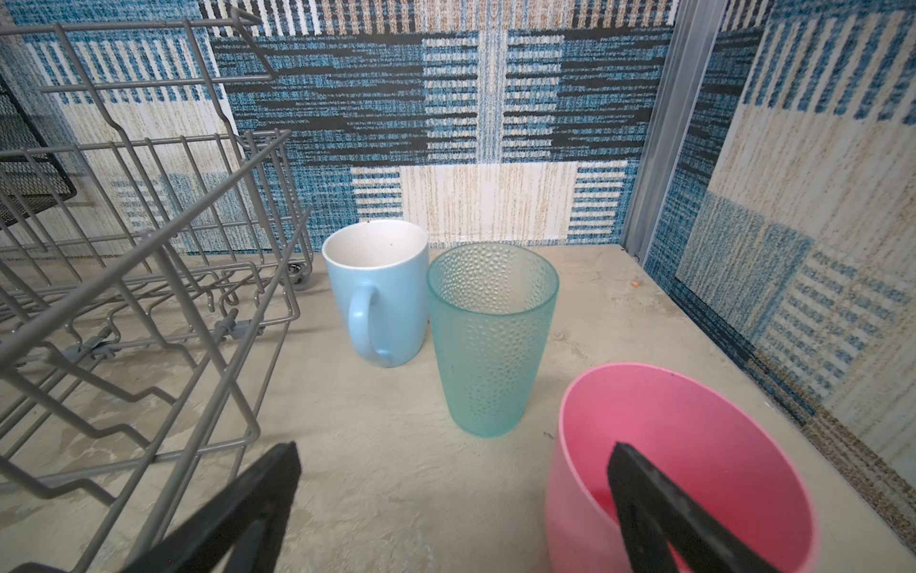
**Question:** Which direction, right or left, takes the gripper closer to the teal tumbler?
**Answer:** right

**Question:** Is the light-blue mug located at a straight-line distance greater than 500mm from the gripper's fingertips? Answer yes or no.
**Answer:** no

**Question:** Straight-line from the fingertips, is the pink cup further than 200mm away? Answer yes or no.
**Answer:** no

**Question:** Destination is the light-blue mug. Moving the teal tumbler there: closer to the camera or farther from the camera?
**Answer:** farther

